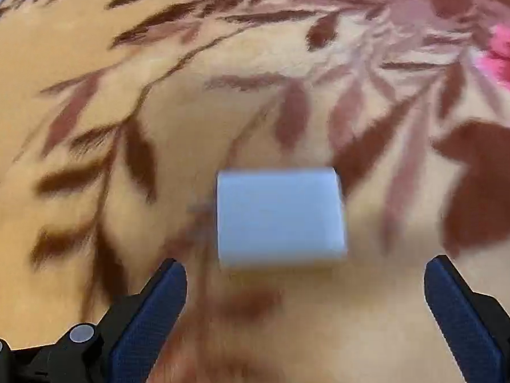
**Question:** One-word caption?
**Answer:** Gripper

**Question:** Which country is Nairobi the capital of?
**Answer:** Kenya

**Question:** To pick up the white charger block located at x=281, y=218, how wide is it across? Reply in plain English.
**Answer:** Width-wise, the white charger block located at x=281, y=218 comes in at 0.052 m.

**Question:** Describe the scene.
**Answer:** A pale, boxy object sits on a soft-looking tan fabric patterned with brown and dusty-pink leaves. Two dark gripper fingers reach in from the bottom corners, and the picture is somewhat blurry. A bit of bright pink shows at the right edge.

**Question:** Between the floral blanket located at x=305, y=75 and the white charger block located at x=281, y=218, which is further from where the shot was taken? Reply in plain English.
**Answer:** Between the floral blanket located at x=305, y=75 and the white charger block located at x=281, y=218, the one that lies farther from the camera is the floral blanket.

